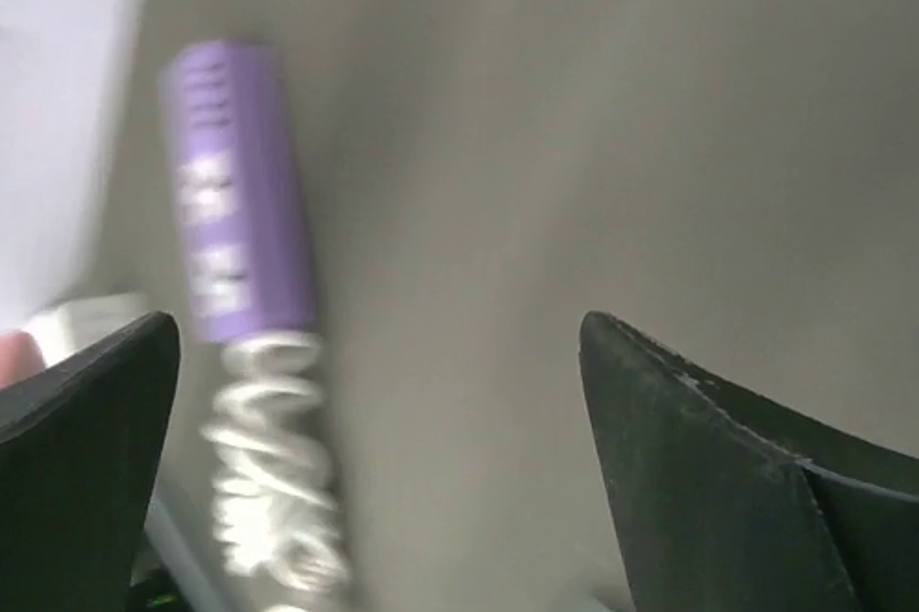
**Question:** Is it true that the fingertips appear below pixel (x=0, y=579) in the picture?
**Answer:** No

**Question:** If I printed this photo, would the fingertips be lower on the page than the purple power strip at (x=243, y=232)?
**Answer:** Yes

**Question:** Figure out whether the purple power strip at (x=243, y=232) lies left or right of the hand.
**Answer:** Left

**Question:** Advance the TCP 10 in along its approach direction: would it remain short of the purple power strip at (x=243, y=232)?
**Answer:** No

